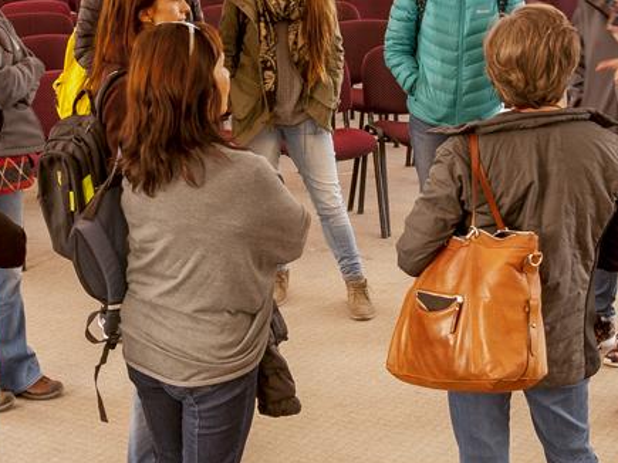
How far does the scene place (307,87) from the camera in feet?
16.1

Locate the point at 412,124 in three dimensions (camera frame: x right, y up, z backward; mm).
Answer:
(405, 419, -5184)

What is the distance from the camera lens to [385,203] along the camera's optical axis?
6395 millimetres

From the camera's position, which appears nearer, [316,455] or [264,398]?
[264,398]

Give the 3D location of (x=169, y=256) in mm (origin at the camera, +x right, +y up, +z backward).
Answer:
(-287, -50, -2757)

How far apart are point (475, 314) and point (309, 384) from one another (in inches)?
79.6

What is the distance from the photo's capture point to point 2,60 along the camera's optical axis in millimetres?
4044

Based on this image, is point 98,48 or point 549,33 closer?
point 549,33

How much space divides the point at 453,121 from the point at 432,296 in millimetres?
2231

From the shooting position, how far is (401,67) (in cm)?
506

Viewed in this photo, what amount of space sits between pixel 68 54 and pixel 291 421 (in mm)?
1507

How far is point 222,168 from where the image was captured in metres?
2.69

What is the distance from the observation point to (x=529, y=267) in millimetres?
2725

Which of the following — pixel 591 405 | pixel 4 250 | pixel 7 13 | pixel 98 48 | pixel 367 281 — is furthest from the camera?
pixel 7 13

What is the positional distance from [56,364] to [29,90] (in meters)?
1.16

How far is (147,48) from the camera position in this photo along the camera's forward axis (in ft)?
8.61

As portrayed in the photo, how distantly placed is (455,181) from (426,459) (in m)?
1.58

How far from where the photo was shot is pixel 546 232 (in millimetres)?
2787

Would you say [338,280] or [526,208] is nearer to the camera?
[526,208]

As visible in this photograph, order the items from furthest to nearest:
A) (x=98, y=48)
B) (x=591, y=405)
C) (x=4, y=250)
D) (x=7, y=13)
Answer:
(x=7, y=13), (x=591, y=405), (x=98, y=48), (x=4, y=250)

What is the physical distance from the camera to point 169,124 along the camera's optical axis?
2.64m

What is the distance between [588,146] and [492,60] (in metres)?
0.27

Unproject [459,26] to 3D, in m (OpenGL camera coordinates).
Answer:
(0.55, 0.75, -4.86)
